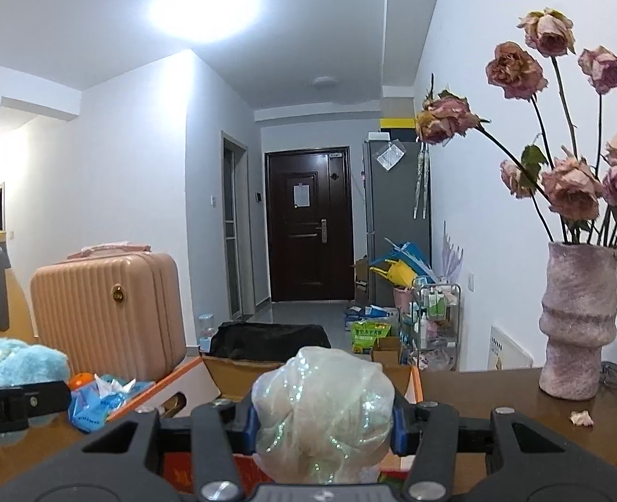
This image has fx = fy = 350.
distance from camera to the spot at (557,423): 13.4 in
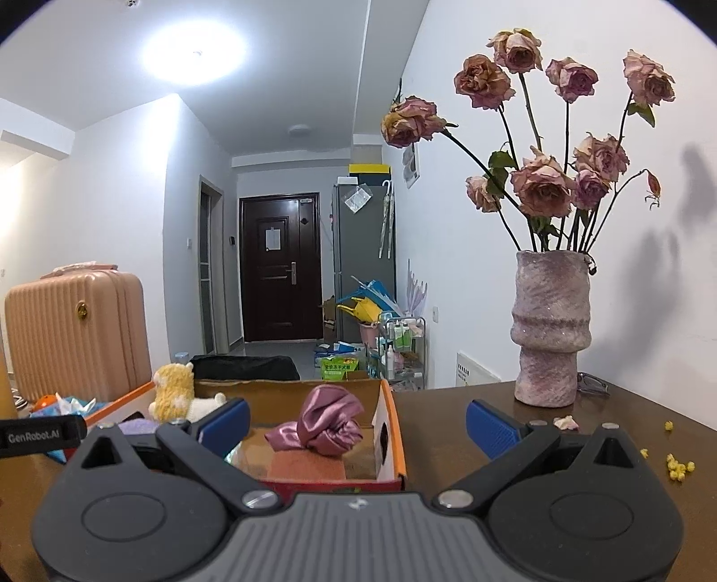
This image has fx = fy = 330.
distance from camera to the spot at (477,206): 19.9 in
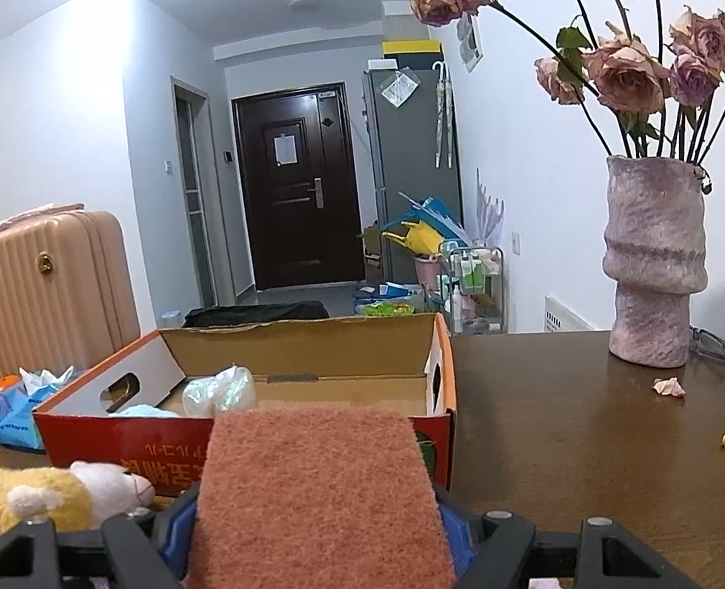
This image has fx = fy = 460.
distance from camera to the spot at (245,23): 143.7 in
